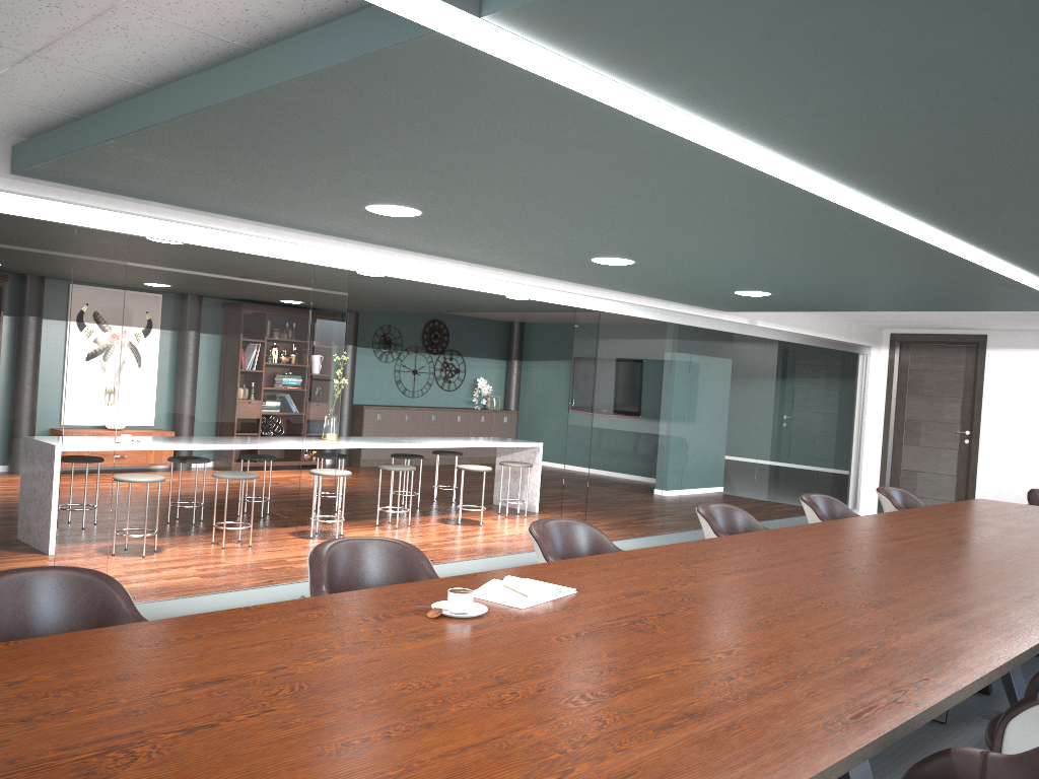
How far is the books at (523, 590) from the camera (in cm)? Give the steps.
Edges: (471, 595), (576, 591)
Actual size ≈ 29.8 cm
Size in pixels = √((576 - 471)² + (595 - 591)²) = 105 px
Focal length ≈ 900 px
Distance = focal length · actual size / size in pixels = 900 · 29.8 / 105 = 255.4 cm
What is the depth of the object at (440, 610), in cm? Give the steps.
Edges: (419, 606), (466, 611)
Actual size ≈ 12.1 cm
Size in pixels = √((466 - 419)² + (611 - 606)²) = 47 px
Distance = focal length · actual size / size in pixels = 900 · 12.1 / 47 = 231.7 cm
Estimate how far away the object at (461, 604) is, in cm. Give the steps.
Edges: (430, 606), (487, 608)
Actual size ≈ 14.7 cm
Size in pixels = √((487 - 430)² + (608 - 606)²) = 57 px
Distance = focal length · actual size / size in pixels = 900 · 14.7 / 57 = 232.1 cm
